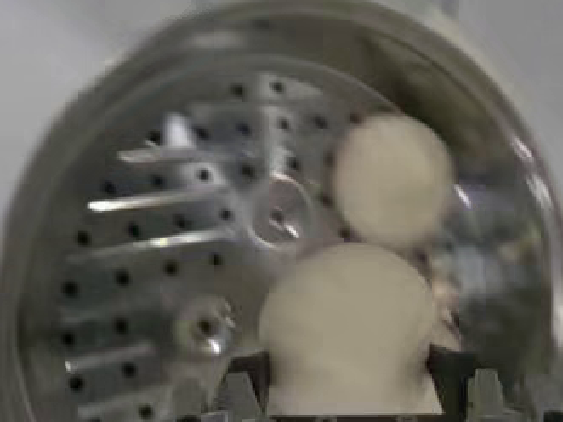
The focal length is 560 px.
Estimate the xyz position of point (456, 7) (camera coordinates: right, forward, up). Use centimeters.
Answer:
(18.3, 57.9, 21.2)

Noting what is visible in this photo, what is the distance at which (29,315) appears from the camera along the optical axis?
0.268m

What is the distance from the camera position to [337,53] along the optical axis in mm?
322

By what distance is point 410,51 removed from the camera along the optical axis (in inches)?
11.82

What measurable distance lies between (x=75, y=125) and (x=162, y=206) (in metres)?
0.071

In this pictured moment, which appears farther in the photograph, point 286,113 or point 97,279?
point 286,113

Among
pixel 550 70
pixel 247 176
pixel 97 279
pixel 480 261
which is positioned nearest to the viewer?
pixel 97 279

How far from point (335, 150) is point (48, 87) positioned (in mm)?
227

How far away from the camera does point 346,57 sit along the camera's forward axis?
32.6 centimetres

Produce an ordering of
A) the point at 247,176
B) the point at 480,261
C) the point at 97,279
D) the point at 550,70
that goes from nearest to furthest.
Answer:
the point at 97,279 < the point at 247,176 < the point at 480,261 < the point at 550,70

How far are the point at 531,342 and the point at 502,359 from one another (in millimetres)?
21

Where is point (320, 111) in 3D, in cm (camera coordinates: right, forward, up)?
(2.4, 34.2, 6.0)

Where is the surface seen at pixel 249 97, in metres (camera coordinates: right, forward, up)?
(-0.018, 0.326, 0.064)

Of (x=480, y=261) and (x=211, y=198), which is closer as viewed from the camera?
(x=211, y=198)

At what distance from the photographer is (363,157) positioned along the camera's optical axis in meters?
0.323

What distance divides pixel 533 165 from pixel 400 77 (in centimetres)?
9.2

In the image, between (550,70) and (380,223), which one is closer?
(380,223)

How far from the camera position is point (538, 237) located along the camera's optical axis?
1.067ft

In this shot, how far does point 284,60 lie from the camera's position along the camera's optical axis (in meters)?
0.328

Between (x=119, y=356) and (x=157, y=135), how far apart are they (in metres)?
0.116

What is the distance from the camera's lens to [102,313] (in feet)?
0.942

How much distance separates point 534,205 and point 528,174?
1.9cm

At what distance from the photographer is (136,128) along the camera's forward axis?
0.981 feet
